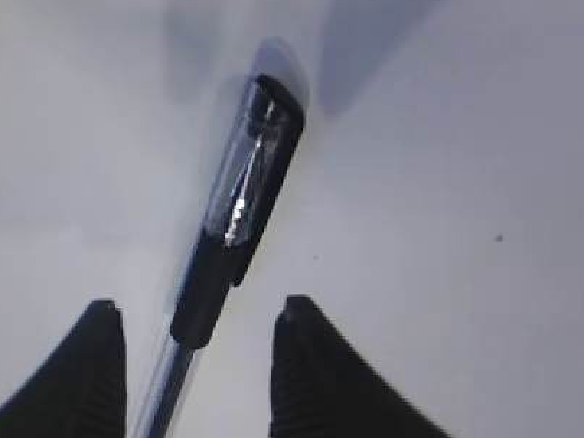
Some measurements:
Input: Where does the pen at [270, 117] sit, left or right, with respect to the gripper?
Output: Right
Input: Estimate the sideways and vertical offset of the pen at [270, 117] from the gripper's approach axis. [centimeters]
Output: Right 1.6 centimeters, up 2.5 centimeters
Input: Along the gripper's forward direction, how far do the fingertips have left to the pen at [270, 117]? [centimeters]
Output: 3.2 centimeters
